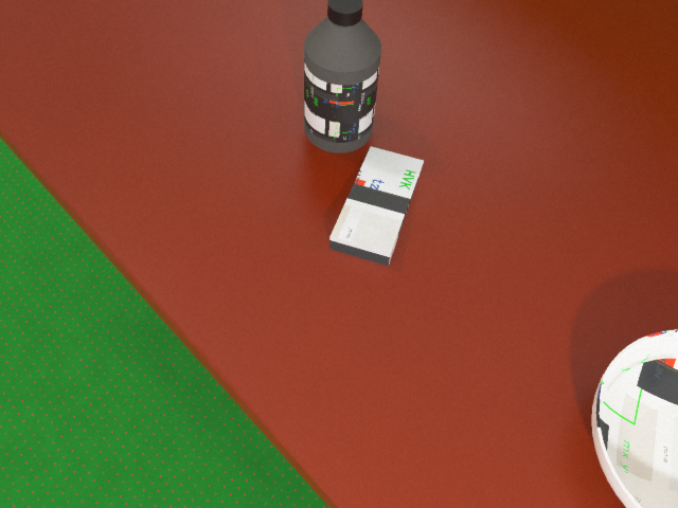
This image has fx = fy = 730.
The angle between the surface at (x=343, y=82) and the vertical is 0 deg.
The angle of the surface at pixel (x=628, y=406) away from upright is 61 deg.
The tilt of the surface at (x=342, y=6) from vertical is 89 deg.
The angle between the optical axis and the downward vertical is 34 deg.
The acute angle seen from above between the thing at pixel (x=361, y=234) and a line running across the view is 72 deg.
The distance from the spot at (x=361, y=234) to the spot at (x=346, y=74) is 5.6 in.
